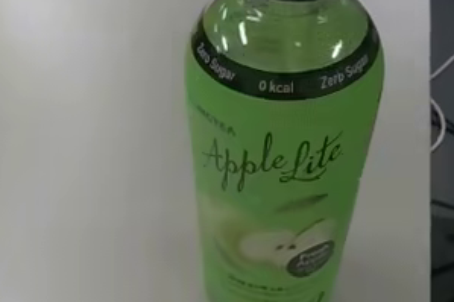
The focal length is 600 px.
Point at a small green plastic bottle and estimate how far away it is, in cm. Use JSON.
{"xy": [284, 93], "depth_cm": 16.5}
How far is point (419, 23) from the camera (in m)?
0.459
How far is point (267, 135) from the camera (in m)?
0.174
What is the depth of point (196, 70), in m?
0.175
